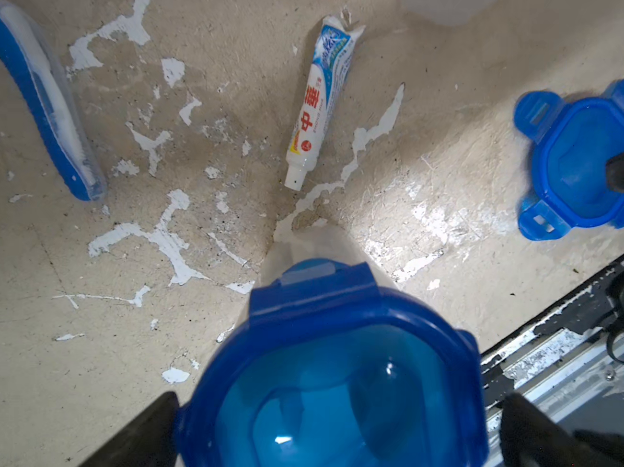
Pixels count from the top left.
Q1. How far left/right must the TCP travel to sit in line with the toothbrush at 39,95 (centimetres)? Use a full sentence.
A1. To line the gripper up with the toothbrush at 39,95, it needs to move 16.5 cm to the left.

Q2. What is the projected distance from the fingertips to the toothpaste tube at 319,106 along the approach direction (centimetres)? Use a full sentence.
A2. Ignoring sideways offset, the toothpaste tube at 319,106 is ahead of the fingertips along the gripper's pointing direction by 14.2 cm.

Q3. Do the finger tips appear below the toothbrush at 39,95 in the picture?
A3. Yes.

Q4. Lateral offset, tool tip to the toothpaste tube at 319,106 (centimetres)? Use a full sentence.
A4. I need to move sideways to line up with the toothpaste tube at 319,106, and the move is 1.4 cm to the left.

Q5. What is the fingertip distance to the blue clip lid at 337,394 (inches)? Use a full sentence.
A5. The blue clip lid at 337,394 lies roughly 0.6 in from the fingertips.

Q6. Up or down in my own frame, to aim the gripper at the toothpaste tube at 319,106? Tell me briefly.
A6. Go up.

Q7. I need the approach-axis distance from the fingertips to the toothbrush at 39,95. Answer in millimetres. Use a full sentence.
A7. Projected onto the approach axis, the distance from the fingertips to the toothbrush at 39,95 comes to 126 mm.

